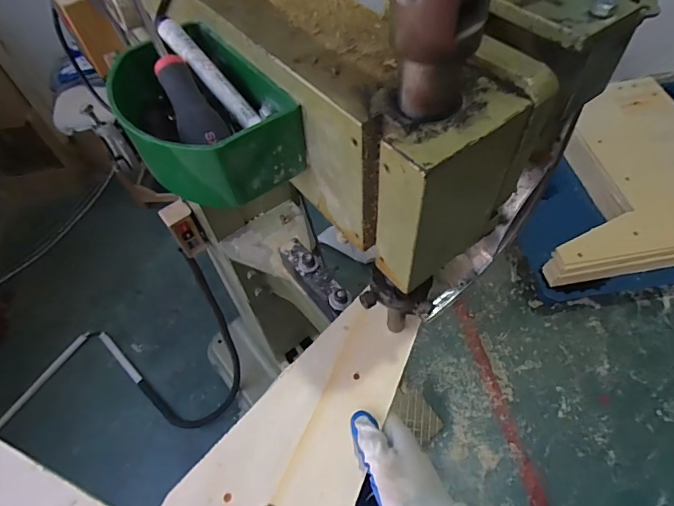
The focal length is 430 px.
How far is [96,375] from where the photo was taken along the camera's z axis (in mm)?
1509

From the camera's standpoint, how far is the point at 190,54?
1.004 feet

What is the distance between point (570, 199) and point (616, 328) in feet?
1.64

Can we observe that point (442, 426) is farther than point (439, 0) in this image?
Yes

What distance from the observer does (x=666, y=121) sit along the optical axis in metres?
1.68

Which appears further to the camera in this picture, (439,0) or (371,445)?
(371,445)

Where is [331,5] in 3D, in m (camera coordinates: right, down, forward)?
(-0.004, -0.170, 0.293)

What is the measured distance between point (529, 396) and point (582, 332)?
0.32 m

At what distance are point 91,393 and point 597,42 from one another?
1.70 metres

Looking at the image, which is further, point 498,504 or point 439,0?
point 498,504

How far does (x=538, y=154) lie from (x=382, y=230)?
7.72 inches

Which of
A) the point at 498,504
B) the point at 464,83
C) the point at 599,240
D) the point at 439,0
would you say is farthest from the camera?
the point at 599,240

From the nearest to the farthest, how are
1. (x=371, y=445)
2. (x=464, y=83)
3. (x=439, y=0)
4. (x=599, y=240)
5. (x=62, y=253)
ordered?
(x=439, y=0)
(x=464, y=83)
(x=371, y=445)
(x=599, y=240)
(x=62, y=253)

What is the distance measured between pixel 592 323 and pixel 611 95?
960 millimetres

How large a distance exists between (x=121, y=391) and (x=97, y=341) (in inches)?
8.53

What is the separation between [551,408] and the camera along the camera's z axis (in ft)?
4.50

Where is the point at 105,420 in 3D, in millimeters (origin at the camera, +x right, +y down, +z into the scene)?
(-773, 560, 1428)

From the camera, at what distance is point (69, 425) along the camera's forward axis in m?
1.43

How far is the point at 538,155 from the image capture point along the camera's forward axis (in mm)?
379

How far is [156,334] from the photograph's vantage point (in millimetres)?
1570

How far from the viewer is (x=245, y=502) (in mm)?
385

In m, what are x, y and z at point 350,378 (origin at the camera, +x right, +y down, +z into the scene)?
(0.014, 0.131, 0.448)

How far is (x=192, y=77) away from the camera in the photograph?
30.5 centimetres
